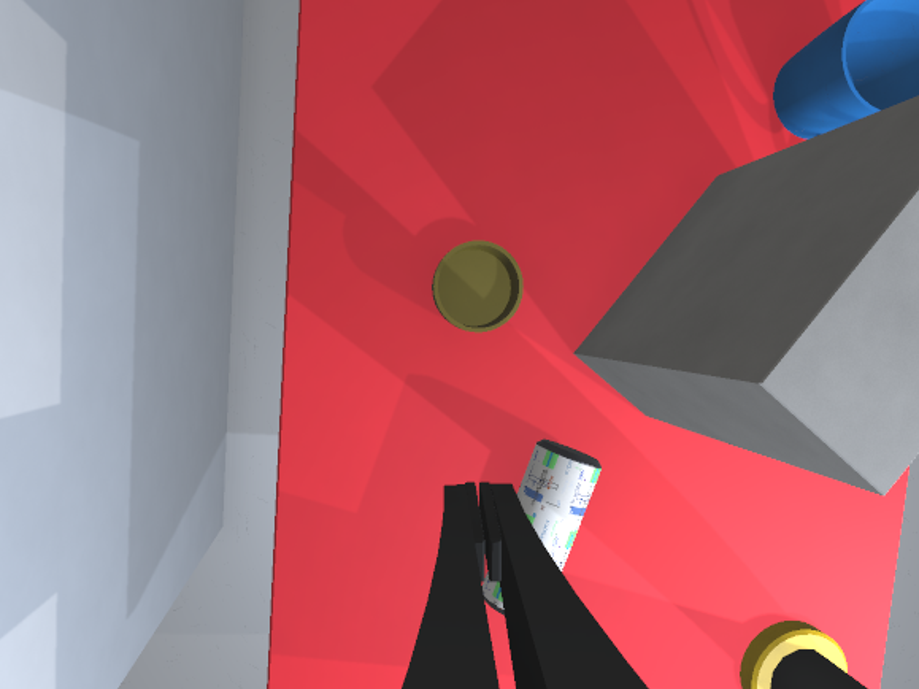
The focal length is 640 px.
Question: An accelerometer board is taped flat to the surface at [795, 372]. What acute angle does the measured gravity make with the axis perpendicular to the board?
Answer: 0 degrees

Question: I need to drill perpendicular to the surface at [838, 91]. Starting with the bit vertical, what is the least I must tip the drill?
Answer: 87 degrees

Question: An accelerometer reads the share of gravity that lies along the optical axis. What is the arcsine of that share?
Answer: 81 degrees

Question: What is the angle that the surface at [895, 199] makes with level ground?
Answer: 89 degrees

